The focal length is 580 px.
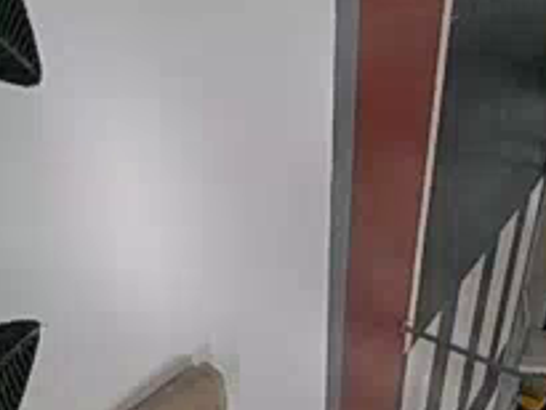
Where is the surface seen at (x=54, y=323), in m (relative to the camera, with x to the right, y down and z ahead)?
(-0.130, 0.070, 0.338)

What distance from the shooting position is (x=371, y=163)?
2.556 m

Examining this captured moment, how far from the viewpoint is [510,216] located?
5.170 meters

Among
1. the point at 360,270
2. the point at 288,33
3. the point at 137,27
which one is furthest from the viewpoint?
the point at 360,270

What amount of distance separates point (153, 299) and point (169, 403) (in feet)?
0.302

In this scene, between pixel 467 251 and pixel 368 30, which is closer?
pixel 368 30

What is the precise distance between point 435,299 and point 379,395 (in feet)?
2.640

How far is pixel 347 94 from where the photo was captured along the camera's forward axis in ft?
7.325

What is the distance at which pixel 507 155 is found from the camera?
453.5 cm

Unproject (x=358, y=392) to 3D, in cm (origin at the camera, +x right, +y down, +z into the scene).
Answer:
(46.7, 103.4, 319.1)

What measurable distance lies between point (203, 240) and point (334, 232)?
202.9cm

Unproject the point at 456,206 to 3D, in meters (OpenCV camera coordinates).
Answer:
(1.181, 0.008, 3.751)

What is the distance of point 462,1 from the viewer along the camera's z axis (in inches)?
115.04

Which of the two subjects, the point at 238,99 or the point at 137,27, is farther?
the point at 238,99

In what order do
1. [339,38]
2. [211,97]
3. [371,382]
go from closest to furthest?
[211,97]
[339,38]
[371,382]

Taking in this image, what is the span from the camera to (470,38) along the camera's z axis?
3151mm

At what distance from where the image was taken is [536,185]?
5772mm

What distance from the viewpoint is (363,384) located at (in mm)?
3235

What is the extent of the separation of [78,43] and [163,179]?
0.359ft

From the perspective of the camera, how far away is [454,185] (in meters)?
3.607

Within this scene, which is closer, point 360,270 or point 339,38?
point 339,38

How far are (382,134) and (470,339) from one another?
3.151 m

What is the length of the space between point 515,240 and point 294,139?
5636 mm
